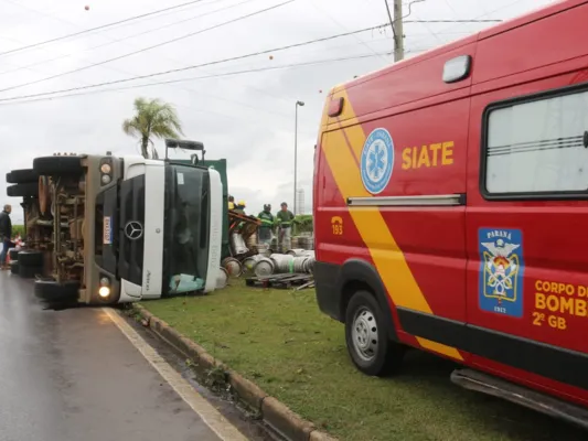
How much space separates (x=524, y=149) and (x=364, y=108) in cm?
188

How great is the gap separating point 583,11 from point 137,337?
6.35 meters

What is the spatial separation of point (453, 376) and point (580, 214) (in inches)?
60.1

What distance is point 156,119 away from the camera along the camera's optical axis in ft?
85.6

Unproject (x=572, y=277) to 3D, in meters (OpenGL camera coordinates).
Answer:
(1.54, -0.31, -3.01)

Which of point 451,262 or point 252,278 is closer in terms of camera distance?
point 451,262

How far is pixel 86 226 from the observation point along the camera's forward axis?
9.42 m

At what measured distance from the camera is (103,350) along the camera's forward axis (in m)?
6.72

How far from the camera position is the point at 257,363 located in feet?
18.0

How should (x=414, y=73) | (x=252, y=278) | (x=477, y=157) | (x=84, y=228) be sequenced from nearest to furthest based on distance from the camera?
(x=477, y=157) → (x=414, y=73) → (x=84, y=228) → (x=252, y=278)

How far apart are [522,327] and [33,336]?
644 cm

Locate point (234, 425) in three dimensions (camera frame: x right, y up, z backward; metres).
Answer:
(-0.47, -1.61, -4.36)

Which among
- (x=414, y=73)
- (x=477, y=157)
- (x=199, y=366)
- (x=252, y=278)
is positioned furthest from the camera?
(x=252, y=278)

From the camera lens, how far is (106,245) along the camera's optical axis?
30.6 ft

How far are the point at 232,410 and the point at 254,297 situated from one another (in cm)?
526

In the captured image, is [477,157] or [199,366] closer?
[477,157]

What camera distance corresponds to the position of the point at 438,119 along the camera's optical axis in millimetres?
4087

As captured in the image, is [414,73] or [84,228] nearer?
[414,73]

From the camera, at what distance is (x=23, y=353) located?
6558 millimetres

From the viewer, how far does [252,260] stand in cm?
1322

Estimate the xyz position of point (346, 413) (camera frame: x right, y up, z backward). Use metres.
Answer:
(0.39, -1.44, -4.09)

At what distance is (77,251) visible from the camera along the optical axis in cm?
999

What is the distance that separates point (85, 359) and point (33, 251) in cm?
746
